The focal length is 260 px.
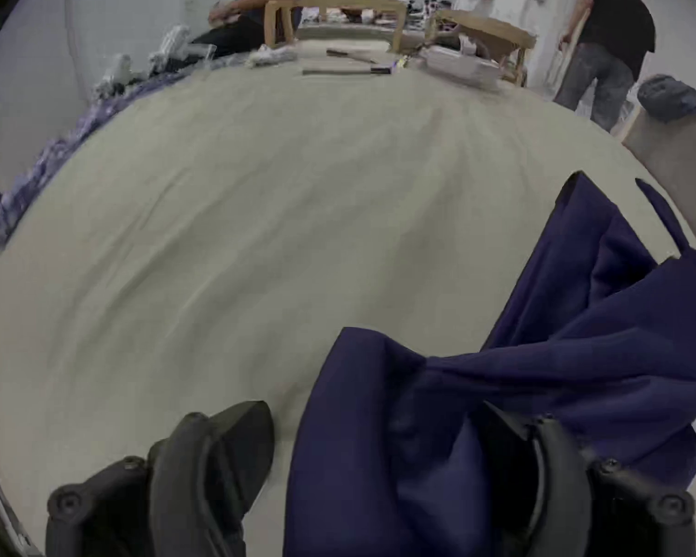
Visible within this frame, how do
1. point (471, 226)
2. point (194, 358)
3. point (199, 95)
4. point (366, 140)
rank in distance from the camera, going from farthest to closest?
point (199, 95)
point (366, 140)
point (471, 226)
point (194, 358)

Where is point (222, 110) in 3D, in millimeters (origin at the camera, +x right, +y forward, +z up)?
(-169, 276, 222)

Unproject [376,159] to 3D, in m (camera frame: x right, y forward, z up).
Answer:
(0.021, 0.197, 0.096)

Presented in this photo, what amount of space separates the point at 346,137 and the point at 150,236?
0.590ft

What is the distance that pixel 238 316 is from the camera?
12.1 centimetres

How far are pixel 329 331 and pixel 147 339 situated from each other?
0.099 meters

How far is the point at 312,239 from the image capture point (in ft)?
0.483

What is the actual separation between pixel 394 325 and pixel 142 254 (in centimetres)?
16.7

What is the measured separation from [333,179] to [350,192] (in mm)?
20

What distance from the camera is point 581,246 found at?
0.126 m

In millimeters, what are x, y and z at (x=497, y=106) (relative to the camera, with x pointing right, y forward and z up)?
(248, 340, 304)

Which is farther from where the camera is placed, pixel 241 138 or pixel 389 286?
pixel 241 138

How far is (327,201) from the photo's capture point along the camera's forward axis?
0.543 ft

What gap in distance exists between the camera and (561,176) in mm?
222

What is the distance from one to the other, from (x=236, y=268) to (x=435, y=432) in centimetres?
12.7

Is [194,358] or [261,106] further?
[261,106]

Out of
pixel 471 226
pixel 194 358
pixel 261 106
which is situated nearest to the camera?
pixel 194 358

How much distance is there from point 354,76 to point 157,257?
1.364ft

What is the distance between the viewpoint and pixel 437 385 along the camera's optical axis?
0.101m

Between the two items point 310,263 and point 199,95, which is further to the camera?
point 199,95

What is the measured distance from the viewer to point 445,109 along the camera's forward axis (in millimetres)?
285

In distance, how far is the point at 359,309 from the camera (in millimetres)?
124

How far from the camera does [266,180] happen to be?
0.587 ft
